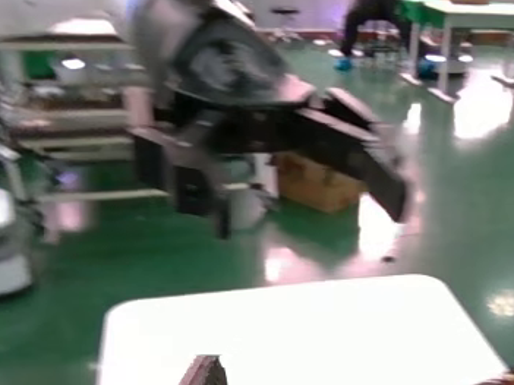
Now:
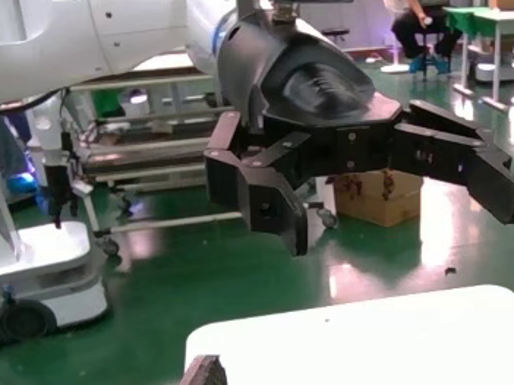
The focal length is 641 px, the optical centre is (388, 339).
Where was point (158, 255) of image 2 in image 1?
[89, 228]
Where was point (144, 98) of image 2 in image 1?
[81, 64]
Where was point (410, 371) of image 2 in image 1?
[336, 356]
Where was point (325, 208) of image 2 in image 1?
[266, 190]
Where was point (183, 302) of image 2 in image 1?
[113, 278]
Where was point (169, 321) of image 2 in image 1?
[97, 297]
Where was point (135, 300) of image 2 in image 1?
[61, 274]
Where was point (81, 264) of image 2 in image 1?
[2, 233]
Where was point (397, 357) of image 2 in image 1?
[324, 342]
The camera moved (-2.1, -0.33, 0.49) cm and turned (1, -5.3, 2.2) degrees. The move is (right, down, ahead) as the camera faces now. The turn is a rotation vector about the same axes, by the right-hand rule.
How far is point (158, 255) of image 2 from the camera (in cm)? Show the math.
In image 1: (89, 228)
Lens distortion: small
Without the rotation = (89, 228) rotated by (-1, 5.3, -2.2) degrees = (155, 253)
Disparity in x = 155 - 158 = -3 px, too small to triangulate
Depth ≈ 271.0 cm
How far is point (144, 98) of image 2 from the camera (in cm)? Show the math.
In image 1: (81, 64)
Lens distortion: small
Without the rotation = (81, 64) rotated by (-1, 5.3, -2.2) degrees = (143, 98)
Disparity in x = 143 - 144 = -1 px, too small to triangulate
Depth ≈ 310.4 cm
